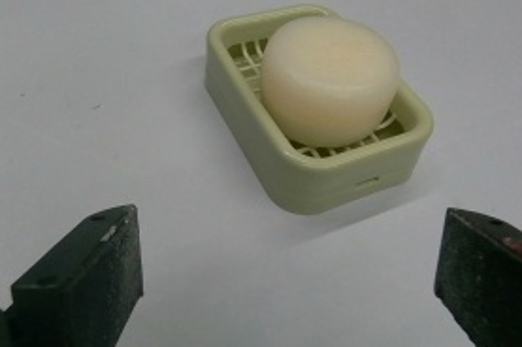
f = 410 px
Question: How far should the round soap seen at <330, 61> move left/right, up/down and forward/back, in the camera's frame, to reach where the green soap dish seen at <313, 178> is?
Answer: left by 0.9 centimetres, down by 5.4 centimetres, back by 0.4 centimetres

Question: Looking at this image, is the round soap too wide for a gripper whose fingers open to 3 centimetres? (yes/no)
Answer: yes

